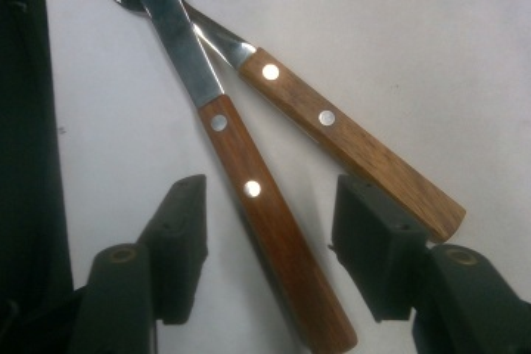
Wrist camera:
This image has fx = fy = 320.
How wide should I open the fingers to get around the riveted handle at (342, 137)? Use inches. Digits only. 0.5
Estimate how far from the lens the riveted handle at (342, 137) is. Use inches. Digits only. 4.6
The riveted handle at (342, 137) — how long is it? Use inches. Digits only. 3.9
